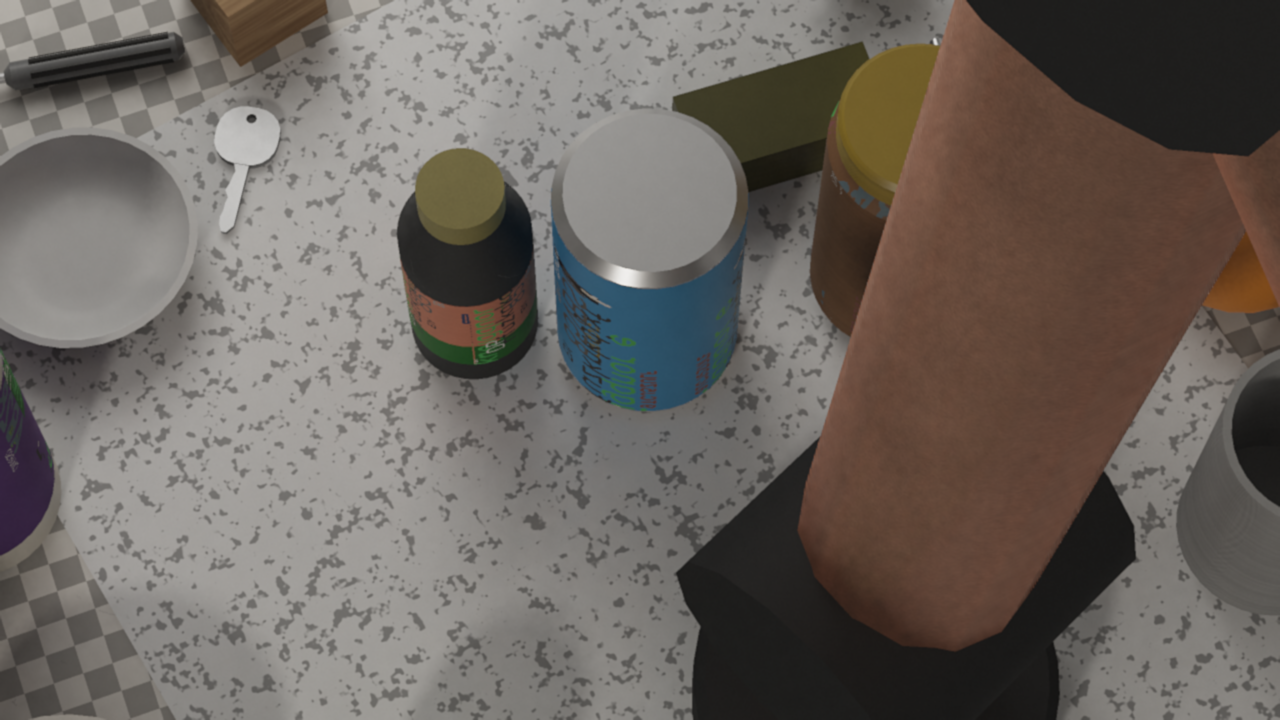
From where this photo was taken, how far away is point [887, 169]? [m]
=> 1.037 meters
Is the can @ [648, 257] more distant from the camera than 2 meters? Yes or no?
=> no
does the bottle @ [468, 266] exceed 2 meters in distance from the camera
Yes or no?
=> no
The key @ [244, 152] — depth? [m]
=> 1.183 meters
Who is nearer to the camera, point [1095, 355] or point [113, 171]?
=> point [1095, 355]
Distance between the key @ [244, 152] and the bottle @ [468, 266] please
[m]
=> 0.152 meters
